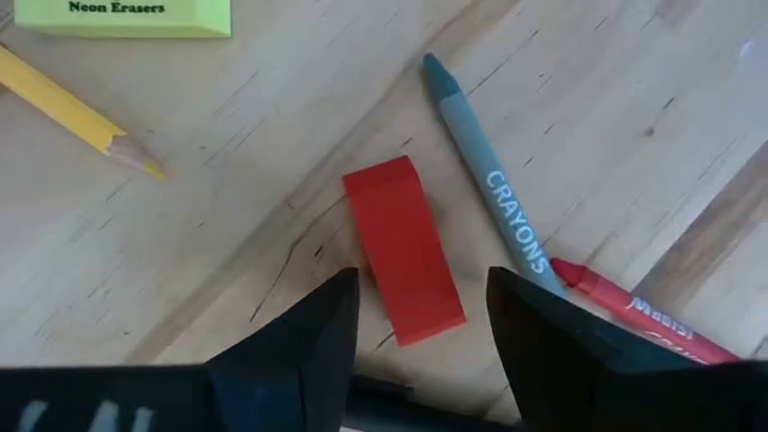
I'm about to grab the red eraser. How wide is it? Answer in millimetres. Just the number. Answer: 18
